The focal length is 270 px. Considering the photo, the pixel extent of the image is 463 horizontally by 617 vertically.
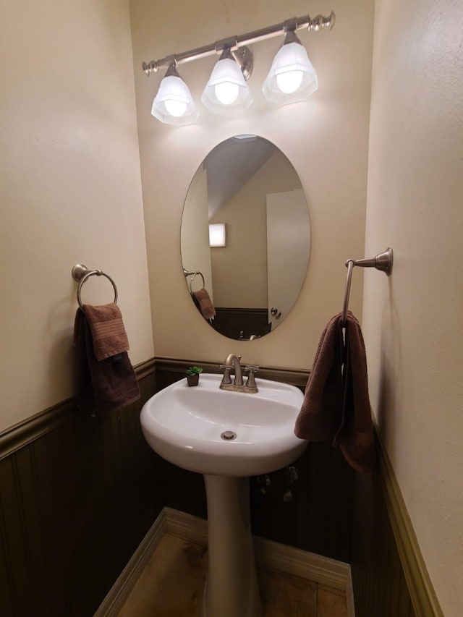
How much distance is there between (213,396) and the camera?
1.15 meters

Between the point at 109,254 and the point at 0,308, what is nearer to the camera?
the point at 0,308

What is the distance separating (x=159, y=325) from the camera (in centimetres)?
138

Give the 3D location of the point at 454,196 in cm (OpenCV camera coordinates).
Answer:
(27, -14, 34)

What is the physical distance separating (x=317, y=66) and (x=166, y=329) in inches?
48.6

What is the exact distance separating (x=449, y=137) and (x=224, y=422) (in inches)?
42.1

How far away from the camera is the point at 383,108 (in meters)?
0.75

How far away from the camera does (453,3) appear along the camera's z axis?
333 millimetres

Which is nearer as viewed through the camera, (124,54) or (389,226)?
(389,226)

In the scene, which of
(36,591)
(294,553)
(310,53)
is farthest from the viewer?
(294,553)

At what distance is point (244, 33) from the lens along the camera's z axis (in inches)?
42.0

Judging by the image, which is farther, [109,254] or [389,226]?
[109,254]

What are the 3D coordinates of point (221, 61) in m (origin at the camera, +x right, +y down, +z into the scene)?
(-0.04, -0.91, 1.01)

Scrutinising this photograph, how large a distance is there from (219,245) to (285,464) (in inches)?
34.7

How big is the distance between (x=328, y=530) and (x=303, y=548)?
162 millimetres

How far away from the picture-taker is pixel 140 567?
1.29m

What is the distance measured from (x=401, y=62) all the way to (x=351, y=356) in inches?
25.1

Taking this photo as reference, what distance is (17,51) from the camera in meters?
0.77

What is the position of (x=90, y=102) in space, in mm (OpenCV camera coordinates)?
(-521, -760, 1014)

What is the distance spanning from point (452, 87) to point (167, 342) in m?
1.28

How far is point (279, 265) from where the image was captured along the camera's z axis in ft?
3.84

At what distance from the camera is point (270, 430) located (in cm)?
104

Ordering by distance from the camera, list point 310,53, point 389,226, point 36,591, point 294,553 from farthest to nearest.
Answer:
1. point 294,553
2. point 310,53
3. point 36,591
4. point 389,226
